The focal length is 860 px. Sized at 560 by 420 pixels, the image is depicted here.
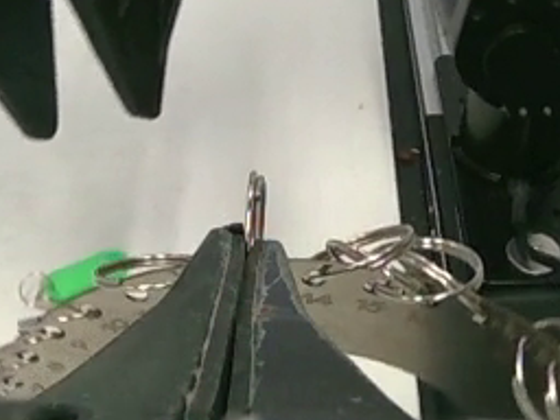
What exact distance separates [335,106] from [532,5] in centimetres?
18.9

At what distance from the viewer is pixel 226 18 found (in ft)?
2.14

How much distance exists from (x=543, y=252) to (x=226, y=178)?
19.2 cm

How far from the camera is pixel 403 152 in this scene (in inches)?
21.37

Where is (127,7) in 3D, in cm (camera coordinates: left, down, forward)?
(5.3, -7.1, 29.5)

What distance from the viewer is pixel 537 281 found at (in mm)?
460

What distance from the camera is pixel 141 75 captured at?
0.30m

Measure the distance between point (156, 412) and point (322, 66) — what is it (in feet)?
1.78

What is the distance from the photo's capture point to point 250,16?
65.0cm

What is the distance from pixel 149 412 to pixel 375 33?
1.902 ft

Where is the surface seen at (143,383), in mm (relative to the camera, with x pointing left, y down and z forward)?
(13, 17, 85)

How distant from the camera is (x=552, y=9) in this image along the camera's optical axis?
410 mm

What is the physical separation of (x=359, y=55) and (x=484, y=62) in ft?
0.63

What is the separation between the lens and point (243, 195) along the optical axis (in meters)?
0.52

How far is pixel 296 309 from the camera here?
107mm

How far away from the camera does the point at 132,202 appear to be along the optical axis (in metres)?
0.52

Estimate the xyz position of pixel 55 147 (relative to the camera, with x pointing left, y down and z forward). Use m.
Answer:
(0.146, -0.041, 0.556)

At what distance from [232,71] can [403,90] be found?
12.1cm
